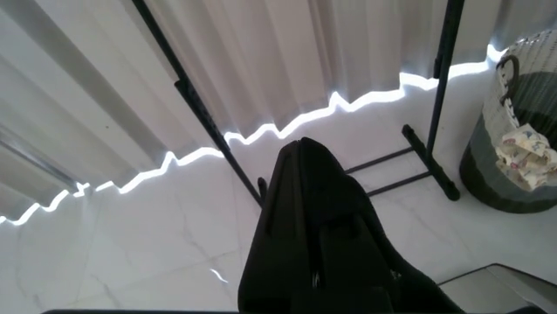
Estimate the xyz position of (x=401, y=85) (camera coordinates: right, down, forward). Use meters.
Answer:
(0.620, -0.362, 1.445)

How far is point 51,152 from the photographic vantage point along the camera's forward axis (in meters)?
1.247

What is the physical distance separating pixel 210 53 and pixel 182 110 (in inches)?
11.28

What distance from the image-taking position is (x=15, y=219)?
1.599 m

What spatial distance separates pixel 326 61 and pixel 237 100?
42.7 centimetres

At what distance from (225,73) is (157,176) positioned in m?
0.697

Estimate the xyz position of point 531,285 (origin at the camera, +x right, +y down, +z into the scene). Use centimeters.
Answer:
(58.6, 29.8, 66.1)

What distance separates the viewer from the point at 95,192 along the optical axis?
155.3cm

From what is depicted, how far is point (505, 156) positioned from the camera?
0.656 metres

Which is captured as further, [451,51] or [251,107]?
[251,107]

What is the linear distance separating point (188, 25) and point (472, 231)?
4.083 ft

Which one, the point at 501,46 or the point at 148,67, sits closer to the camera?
the point at 148,67

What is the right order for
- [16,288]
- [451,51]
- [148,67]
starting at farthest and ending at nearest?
[16,288], [148,67], [451,51]

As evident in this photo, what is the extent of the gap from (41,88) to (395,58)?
4.673 ft

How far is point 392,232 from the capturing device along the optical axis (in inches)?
41.97

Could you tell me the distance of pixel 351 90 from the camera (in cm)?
137.9

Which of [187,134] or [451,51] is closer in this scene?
[451,51]

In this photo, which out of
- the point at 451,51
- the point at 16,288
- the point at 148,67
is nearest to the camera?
the point at 451,51

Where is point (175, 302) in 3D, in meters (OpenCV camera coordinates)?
(-0.404, 0.572, 1.112)

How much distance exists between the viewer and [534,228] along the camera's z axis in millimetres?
954

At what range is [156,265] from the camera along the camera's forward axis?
123.4cm

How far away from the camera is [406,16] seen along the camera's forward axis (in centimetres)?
117.9

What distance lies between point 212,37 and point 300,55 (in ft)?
1.172
